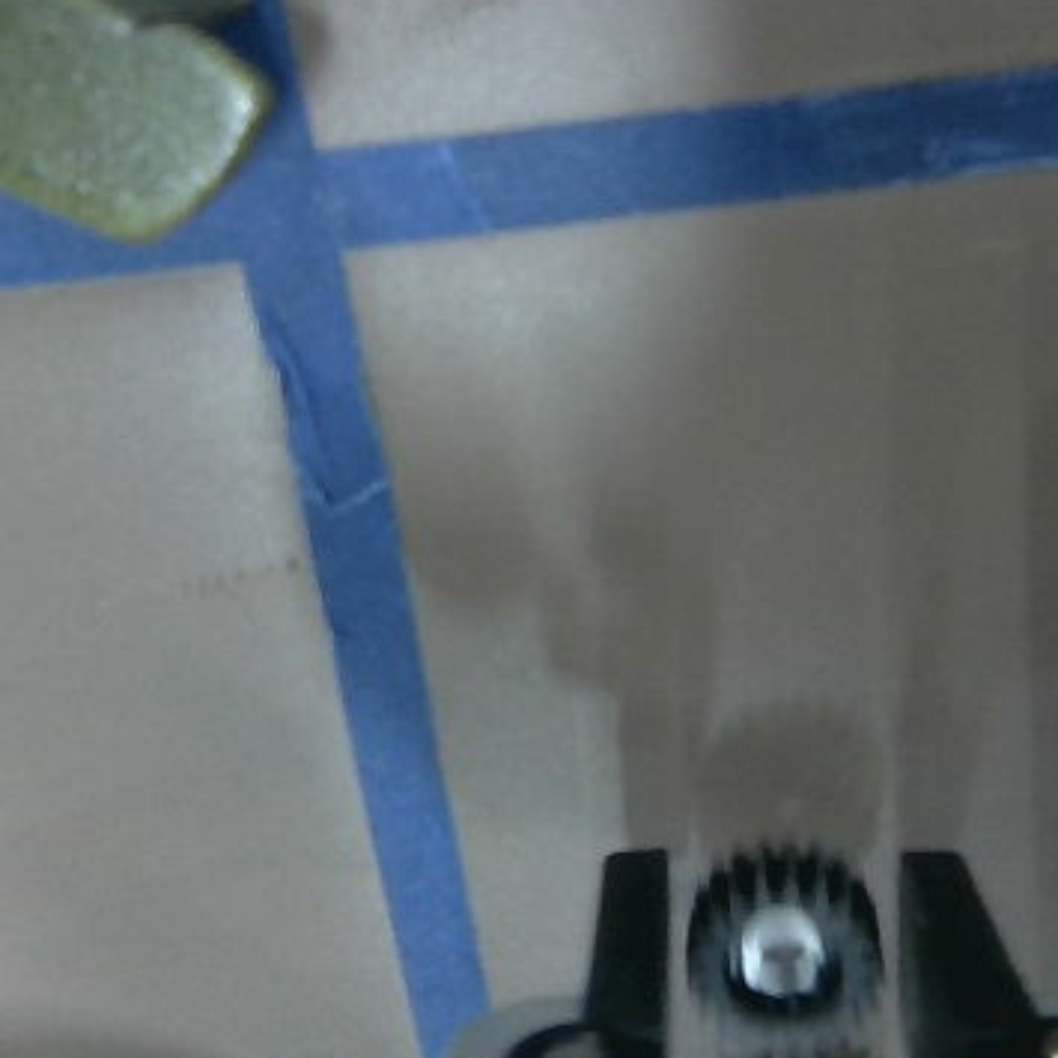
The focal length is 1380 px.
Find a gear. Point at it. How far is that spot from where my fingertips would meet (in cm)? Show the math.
Where the fingertips would meet: pixel (782, 936), depth ≈ 16.0 cm
Gear: pixel (782, 928), depth ≈ 15.5 cm
Forward = object depth − fingertip depth = 15.5 − 16.0 = -0.5 cm
Right of the fingertips ≈ 0.0 cm
Down from the fingertips ≈ -0.3 cm
Distance = √(forward² + right² + down²) = √((-0.5)² + 0.0² + (-0.3)²) = 0.6 cm
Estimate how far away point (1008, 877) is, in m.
0.17
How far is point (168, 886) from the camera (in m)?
0.17
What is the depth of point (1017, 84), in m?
0.14
